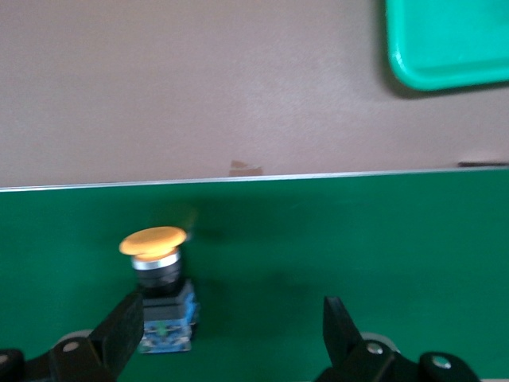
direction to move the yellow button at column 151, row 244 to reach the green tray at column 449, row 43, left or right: right
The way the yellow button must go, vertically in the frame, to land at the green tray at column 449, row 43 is up.
